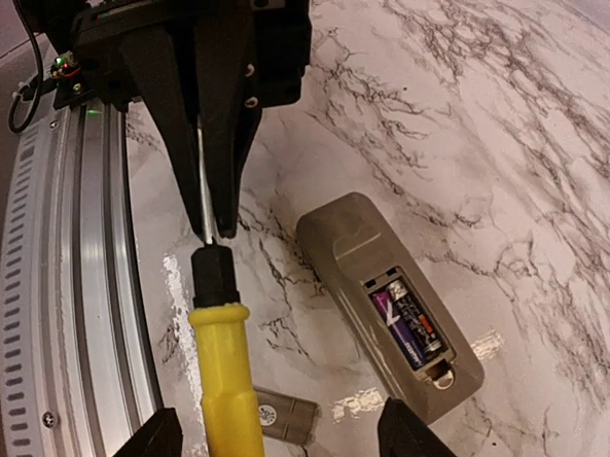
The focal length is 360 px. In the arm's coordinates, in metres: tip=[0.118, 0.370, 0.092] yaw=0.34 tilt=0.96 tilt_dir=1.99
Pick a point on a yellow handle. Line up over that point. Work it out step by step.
Yellow handle: at (234, 431)
Where the gripper would land: (295, 420)
Offset right in the picture ~ -0.012 m
Offset up in the picture ~ -0.003 m
Picture right, in the arm's axes = (cos(yaw), sin(yaw)) = (cos(0.34), sin(0.34)) = (0.943, 0.333)
Picture up, in the arm's axes = (-sin(yaw), cos(yaw)) = (-0.333, 0.943)
Move = offset right * picture right + offset up * picture up = -0.012 * (0.943, 0.333) + (-0.003) * (-0.333, 0.943) = (-0.010, -0.007) m
New position = tip + move = (0.118, 0.370) + (-0.010, -0.007) = (0.108, 0.363) m
Distance to move = sqrt((-0.010)**2 + (-0.007)**2) = 0.012 m
Lined up to begin with (within 0.02 m)? 0.012 < 0.02, so yes
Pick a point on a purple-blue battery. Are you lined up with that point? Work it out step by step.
Purple-blue battery: at (385, 304)
Where the gripper would land: (295, 420)
Offset right in the picture ~ 0.047 m
Offset up in the picture ~ 0.053 m
Picture right, in the arm's axes = (cos(yaw), sin(yaw)) = (cos(0.34), sin(0.34)) = (0.943, 0.333)
Picture up, in the arm's axes = (-sin(yaw), cos(yaw)) = (-0.333, 0.943)
Move = offset right * picture right + offset up * picture up = 0.047 * (0.943, 0.333) + 0.053 * (-0.333, 0.943) = (0.027, 0.066) m
New position = tip + move = (0.118, 0.370) + (0.027, 0.066) = (0.145, 0.436) m
Distance to move = sqrt(0.027**2 + 0.066**2) = 0.071 m
Lined up (within 0.02 m)? 0.071 >= 0.02, so no
